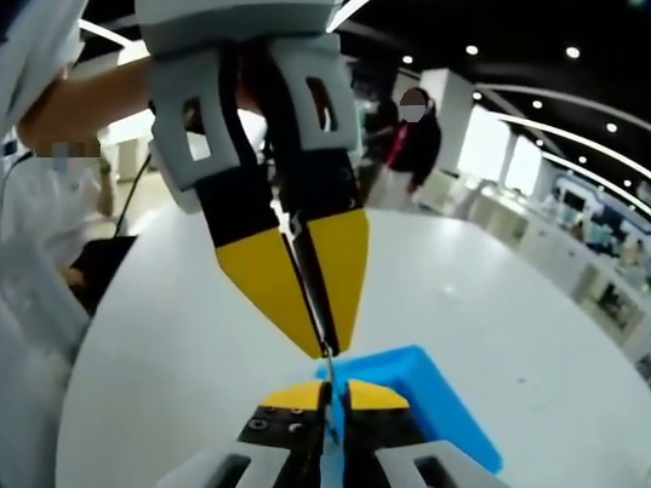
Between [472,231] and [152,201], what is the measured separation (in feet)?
8.943

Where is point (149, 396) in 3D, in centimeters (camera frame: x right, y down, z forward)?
(-18.3, 15.4, 18.3)

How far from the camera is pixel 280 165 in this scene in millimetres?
92

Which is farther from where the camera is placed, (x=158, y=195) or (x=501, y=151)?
(x=501, y=151)

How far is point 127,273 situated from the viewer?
1.107 ft

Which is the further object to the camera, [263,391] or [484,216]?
[484,216]

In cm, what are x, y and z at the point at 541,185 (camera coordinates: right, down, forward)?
(392.0, -111.8, 338.0)

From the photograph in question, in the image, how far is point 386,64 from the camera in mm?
1597

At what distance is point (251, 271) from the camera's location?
0.276 ft

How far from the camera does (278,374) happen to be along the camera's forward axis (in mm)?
256

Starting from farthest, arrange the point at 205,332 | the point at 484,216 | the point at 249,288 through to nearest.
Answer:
the point at 484,216 > the point at 205,332 > the point at 249,288

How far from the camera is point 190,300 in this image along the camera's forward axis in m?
0.326

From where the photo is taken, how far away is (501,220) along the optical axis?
81.63 inches

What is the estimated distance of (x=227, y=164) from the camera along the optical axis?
3.21 inches

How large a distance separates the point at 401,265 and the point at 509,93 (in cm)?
408.8

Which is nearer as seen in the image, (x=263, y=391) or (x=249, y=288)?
(x=249, y=288)

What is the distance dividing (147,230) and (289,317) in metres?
0.538

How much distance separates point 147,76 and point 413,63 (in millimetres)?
3983

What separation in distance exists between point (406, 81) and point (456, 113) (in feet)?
2.854

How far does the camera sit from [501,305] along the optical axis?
460 mm

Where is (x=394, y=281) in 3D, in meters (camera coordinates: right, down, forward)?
(0.132, 0.072, 0.475)

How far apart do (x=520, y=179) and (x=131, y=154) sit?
617.2 cm

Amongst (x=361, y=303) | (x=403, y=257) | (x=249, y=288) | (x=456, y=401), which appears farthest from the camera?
(x=403, y=257)
